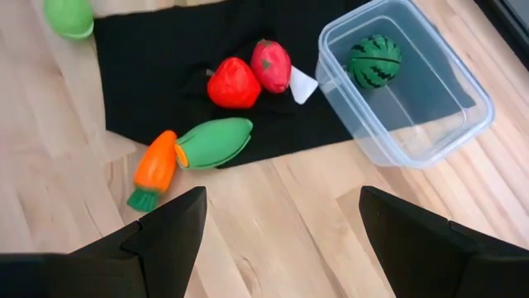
**In m, how far is the orange carrot from the fingertips along x, y and z, given camera axes x right, y forward, z up? Positive values mean it lies in that axis's positive direction from the fingertips.**
-0.123, 0.172, -0.004

**where's the dark-green striped ball relative to the fingertips? xyz in m, axes x right, y forward, z up**
0.116, 0.187, 0.124

